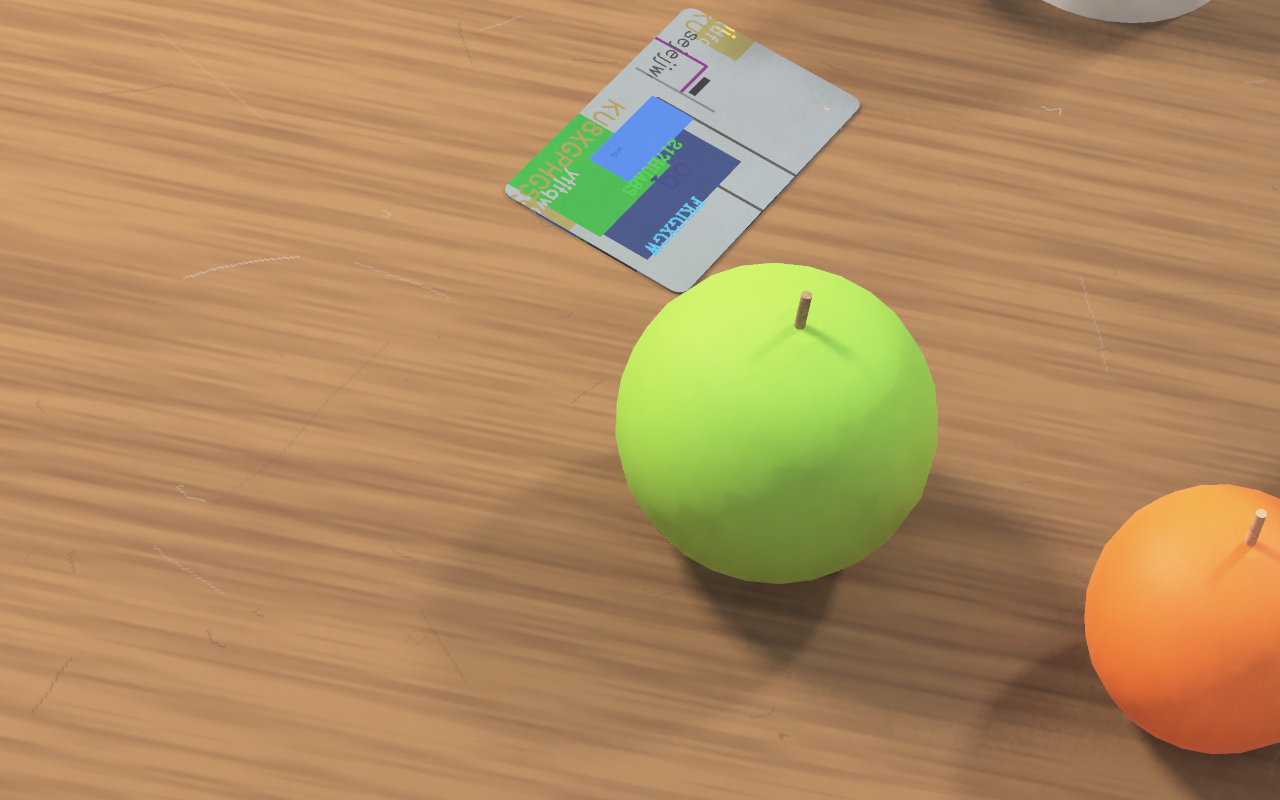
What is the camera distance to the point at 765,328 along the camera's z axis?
0.880 m

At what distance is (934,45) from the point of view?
41.00 inches

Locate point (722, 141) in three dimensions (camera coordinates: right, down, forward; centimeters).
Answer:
(2.1, -6.5, 100.8)

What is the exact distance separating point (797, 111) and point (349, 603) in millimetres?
197

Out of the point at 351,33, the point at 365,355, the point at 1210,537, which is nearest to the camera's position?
the point at 1210,537

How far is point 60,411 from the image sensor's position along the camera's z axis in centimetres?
92.7

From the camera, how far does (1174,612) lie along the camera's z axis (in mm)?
868

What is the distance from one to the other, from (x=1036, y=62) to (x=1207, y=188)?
5.8 centimetres

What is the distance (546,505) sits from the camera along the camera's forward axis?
36.48 inches

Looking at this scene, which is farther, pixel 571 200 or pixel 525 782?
pixel 571 200

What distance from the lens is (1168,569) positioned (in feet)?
2.858

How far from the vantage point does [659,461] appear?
0.884 metres

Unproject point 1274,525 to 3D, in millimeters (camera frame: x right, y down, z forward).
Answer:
(139, 27, 878)

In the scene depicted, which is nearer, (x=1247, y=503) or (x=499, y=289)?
(x=1247, y=503)

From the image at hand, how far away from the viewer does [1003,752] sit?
2.943ft

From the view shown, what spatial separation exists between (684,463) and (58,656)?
5.67 inches

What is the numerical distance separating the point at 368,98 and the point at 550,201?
5.5 centimetres

